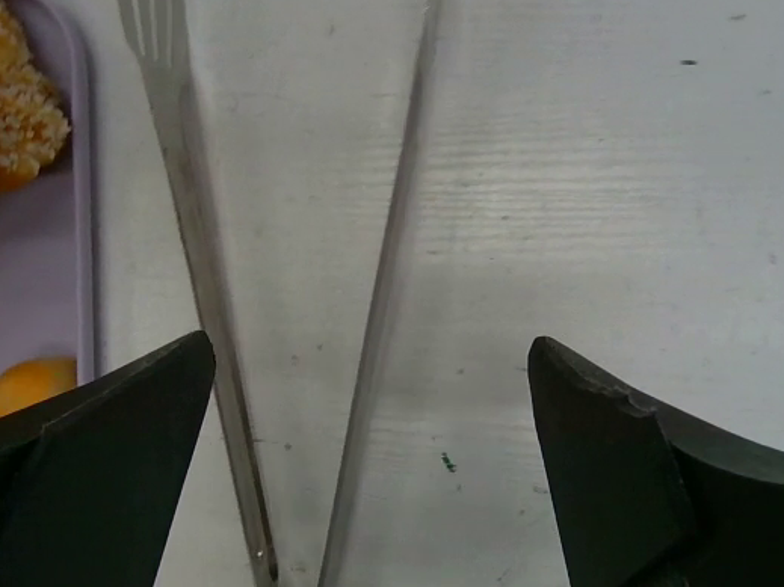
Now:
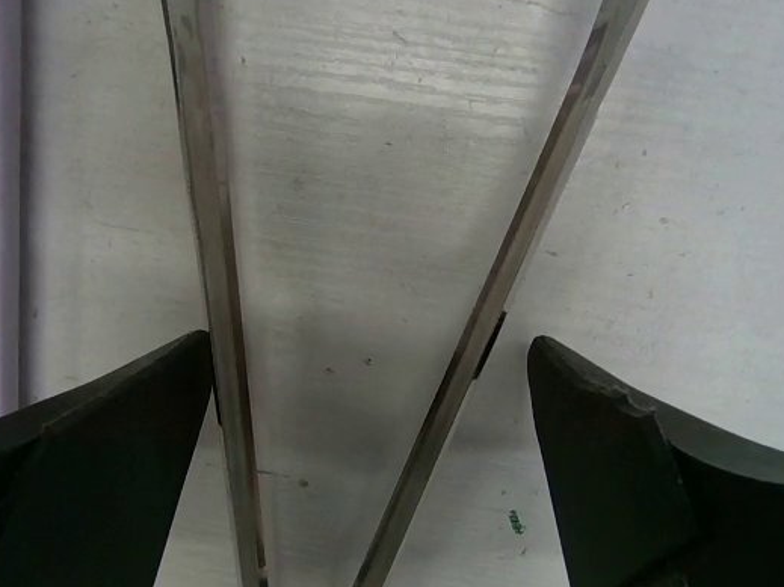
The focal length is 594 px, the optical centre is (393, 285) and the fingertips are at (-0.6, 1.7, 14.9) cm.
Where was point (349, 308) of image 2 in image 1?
[302, 309]
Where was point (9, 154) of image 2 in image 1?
[84, 239]
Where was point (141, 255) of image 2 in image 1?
[167, 293]
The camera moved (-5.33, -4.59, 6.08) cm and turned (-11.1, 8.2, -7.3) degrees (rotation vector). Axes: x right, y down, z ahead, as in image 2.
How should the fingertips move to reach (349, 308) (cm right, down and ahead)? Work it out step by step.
Match in image 1: (302, 309)
Lens distortion: small
Corrected for the turn = (302, 309) rotated by (11.1, -8.2, 7.3) degrees = (216, 174)
Disparity in y = 174 − 308 = -134 px
Pixels from centre = 174 − 285 = -111 px
Depth = (focal length × move down − pixels from centre × move ahead) / disparity = (594 × (-4.59) − (-111) × 6.08) / (-134) = (-2726.46 − (-674.88)) / (-134) = -2051.58 / (-134) = 15.3 cm
Right of the camera = (x − centre x) × depth / focal length = (349 − 393) × 15.3 / 594 = -1.1 cm
Down from the camera = (y − centre y) × depth / focal length = (308 − 285) × 15.3 / 594 = 0.6 cm
Offset = (right, down, depth) − fingertips = (-1.1, 0.6, 15.3) − (-0.6, 1.7, 14.9) = (-0.5, -1.1, 0.4) cm
Is that point where the fingertips would close? maybe
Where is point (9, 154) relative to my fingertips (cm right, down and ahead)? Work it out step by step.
Match in image 1: (84, 239)
Lens distortion: small
Corrected for the turn = (84, 239) rotated by (11.1, -8.2, 7.3) degrees = (-33, 59)
Disparity in y = 59 − 154 = -95 px
Pixels from centre = 59 − 285 = -226 px
Depth = (focal length × move down − pixels from centre × move ahead) / disparity = (594 × (-4.59) − (-226) × 6.08) / (-95) = (-2726.46 − (-1374.08)) / (-95) = -1352.38 / (-95) = 14.2 cm
Right of the camera ≈ -9.3 cm
Down from the camera ≈ -3.2 cm
Offset = (right, down, depth) − fingertips = (-9.3, -3.2, 14.2) − (-0.6, 1.7, 14.9) = (-8.7, -4.9, -0.7) cm
Is that point where the fingertips would close? no
